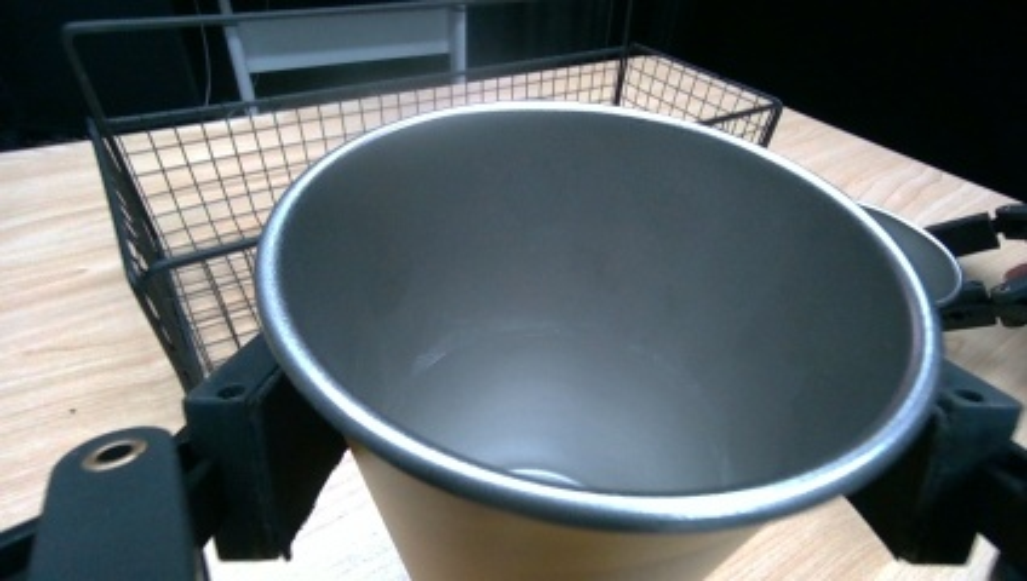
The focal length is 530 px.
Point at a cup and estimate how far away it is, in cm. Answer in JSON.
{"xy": [606, 328], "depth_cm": 11.8}
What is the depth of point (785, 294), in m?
0.08
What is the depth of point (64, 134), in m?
1.50
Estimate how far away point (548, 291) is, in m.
0.12
